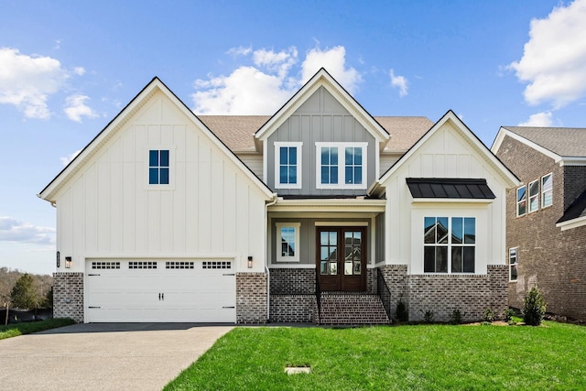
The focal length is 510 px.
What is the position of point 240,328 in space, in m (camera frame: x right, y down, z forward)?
(-1.32, 3.33, 12.91)

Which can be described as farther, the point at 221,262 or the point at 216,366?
the point at 221,262

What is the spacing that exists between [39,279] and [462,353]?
6325 centimetres

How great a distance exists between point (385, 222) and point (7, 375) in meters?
10.7

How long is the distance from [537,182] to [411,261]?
29.2 feet

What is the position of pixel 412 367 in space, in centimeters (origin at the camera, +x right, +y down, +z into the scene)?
(197, 283, 846)

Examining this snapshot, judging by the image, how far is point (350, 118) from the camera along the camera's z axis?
17969 millimetres

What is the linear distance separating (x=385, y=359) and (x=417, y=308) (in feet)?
21.1

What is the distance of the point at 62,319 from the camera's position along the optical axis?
15.0 meters

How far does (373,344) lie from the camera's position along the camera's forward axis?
10258 millimetres

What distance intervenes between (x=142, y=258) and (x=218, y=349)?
6300mm

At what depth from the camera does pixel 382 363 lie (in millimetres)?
8703

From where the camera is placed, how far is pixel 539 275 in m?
20.3

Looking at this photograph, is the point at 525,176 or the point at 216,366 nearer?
the point at 216,366

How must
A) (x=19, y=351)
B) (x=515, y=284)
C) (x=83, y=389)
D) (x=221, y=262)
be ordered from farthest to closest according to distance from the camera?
(x=515, y=284), (x=221, y=262), (x=19, y=351), (x=83, y=389)

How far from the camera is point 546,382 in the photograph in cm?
788

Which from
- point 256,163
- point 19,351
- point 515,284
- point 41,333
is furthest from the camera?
point 515,284

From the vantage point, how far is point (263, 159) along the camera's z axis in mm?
18203

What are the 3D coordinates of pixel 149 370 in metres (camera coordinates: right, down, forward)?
(-2.38, 2.91, 8.55)

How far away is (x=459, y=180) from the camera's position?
51.8 ft

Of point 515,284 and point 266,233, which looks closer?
point 266,233

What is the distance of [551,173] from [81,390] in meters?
18.2

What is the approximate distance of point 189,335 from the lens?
12266 mm
